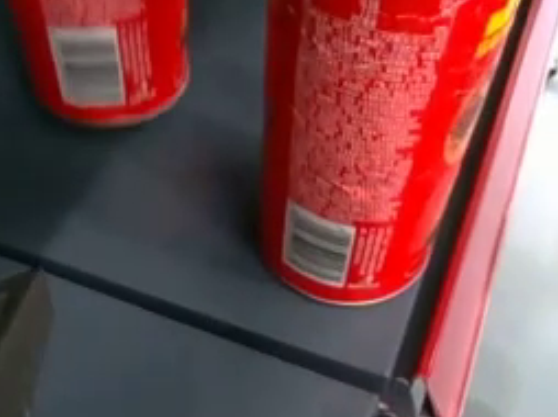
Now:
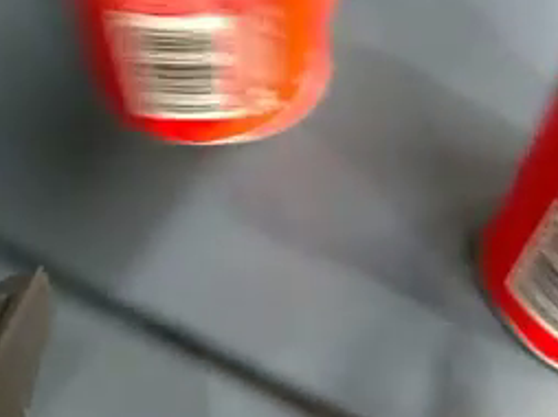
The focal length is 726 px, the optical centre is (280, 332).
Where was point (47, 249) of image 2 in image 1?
[0, 235]
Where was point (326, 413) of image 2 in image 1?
[193, 319]
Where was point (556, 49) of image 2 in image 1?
hidden
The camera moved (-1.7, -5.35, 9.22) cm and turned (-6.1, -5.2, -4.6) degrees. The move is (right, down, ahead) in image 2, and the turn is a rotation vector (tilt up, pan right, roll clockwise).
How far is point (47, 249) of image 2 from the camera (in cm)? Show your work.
Match in image 1: (0, 235)
Lens distortion: small
With the camera's turn undone = (0, 235) rotated by (6.1, 5.2, 4.6) degrees = (80, 140)
Parallax in y = 140 − 249 = -109 px
Pixels from centre = 140 − 332 = -192 px
Depth = (focal length × move down − pixels from centre × move ahead) / parallax = (726 × (-5.35) − (-192) × 9.22) / (-109) = (-3884.1 − (-1770.24)) / (-109) = -2113.86 / (-109) = 19.4 cm
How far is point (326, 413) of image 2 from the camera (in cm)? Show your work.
Match in image 1: (193, 319)
Lens distortion: small
With the camera's turn undone = (193, 319) rotated by (6.1, 5.2, 4.6) degrees = (263, 237)
Parallax in y = 237 − 413 = -176 px
Pixels from centre = 237 − 332 = -95 px
Depth = (focal length × move down − pixels from centre × move ahead) / parallax = (726 × (-5.35) − (-95) × 9.22) / (-176) = (-3884.1 − (-875.9)) / (-176) = -3008.2 / (-176) = 17.1 cm
